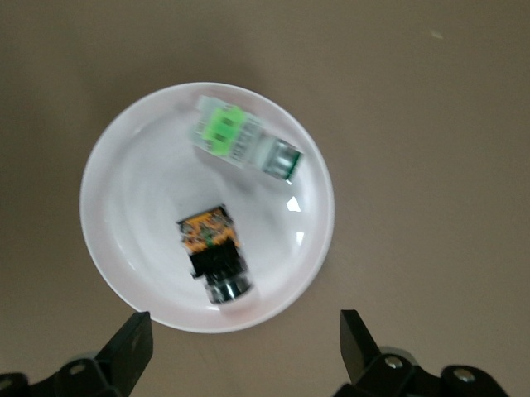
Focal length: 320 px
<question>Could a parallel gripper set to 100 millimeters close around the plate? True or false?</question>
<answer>false</answer>
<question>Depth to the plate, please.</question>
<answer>around 247 millimeters</answer>
